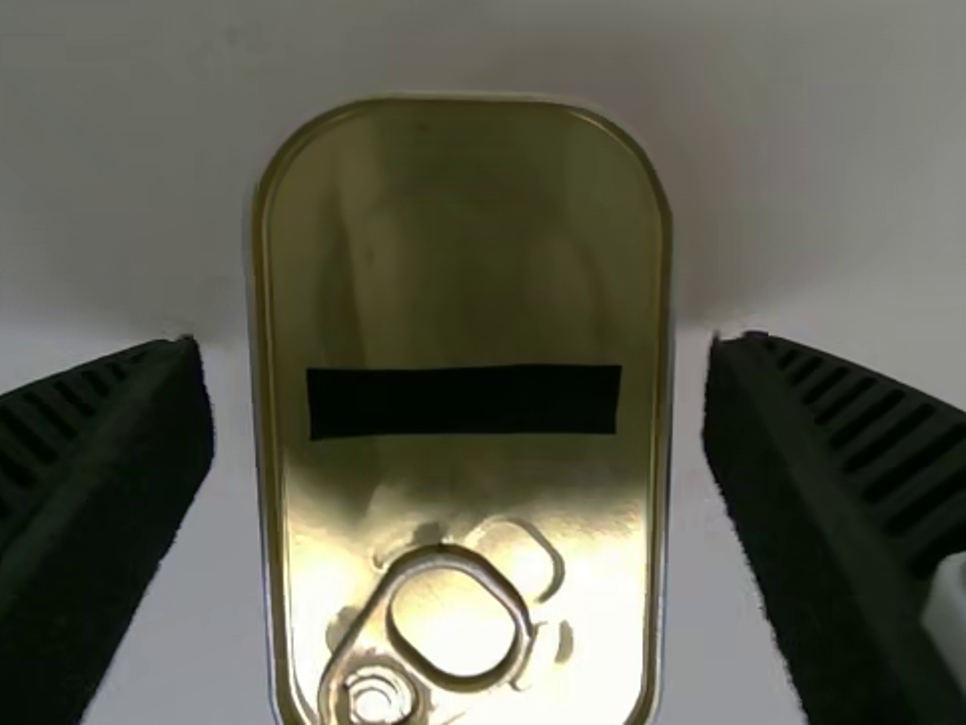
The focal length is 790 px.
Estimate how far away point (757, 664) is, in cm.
16.6
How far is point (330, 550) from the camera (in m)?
0.112
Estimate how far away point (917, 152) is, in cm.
15.0
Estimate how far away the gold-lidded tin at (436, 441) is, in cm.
11.1
